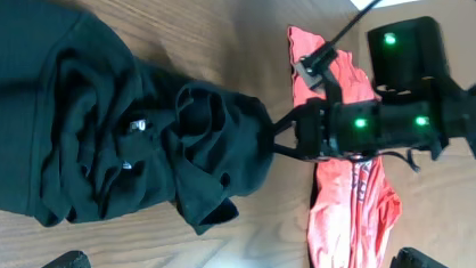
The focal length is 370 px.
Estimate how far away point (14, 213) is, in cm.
28.7
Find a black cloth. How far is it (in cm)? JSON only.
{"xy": [46, 153], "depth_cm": 28.3}
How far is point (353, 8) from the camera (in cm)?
100.4
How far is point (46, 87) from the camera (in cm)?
28.6
